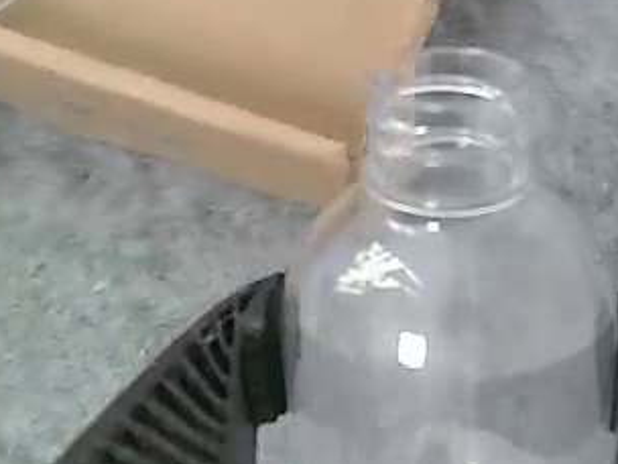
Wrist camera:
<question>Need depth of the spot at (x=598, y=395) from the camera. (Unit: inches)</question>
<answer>It's roughly 4.8 in from the lens.</answer>
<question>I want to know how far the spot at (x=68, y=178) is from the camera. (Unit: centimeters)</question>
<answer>The spot at (x=68, y=178) sits about 24.9 cm away.</answer>
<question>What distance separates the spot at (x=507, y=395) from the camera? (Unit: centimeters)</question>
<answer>11.9 cm from the camera.</answer>
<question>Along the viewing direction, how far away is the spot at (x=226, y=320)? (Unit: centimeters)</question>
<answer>About 12.7 cm from the camera.</answer>
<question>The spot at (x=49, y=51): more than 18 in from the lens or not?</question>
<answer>Nope.</answer>
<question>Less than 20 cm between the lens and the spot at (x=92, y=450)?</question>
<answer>Yep.</answer>
